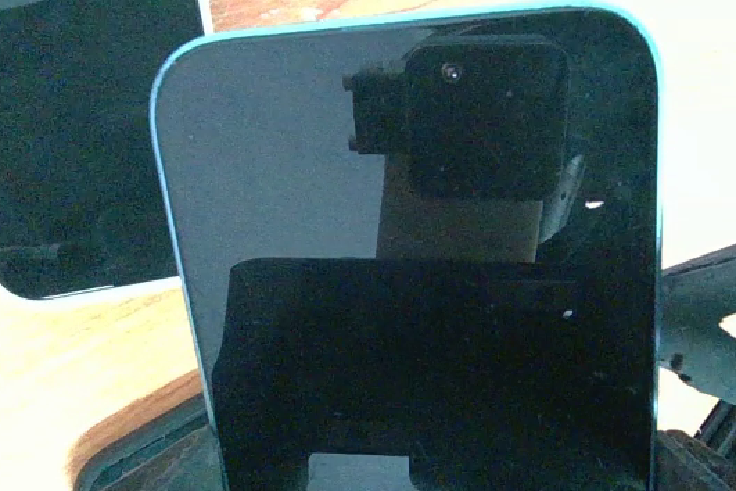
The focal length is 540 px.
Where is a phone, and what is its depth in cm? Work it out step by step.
Position in the image: (413, 201)
Opposite edges: (187, 298), (656, 298)
Apparent size = 656 - 187 = 469 px
Actual size ≈ 7.1 cm
Depth = focal length · actual size / apparent size = 540 · 7.1 / 469 = 8.2 cm
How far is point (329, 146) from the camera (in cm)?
7.7
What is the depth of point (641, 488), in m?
0.087
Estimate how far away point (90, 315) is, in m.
0.171
